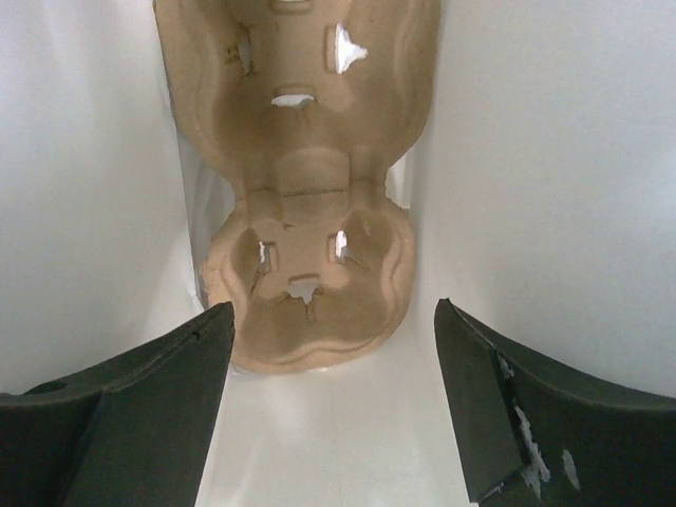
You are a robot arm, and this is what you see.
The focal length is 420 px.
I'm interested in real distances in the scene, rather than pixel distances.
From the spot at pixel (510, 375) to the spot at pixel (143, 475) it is 7.7 cm.
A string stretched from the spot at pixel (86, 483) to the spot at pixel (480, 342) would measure 8.6 cm.
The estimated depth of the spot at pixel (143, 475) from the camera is 8.1 cm.
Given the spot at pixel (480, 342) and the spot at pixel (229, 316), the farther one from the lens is the spot at pixel (229, 316).
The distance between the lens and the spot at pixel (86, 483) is 6.6 cm.
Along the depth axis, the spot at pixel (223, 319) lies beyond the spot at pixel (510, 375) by 4.9 cm.
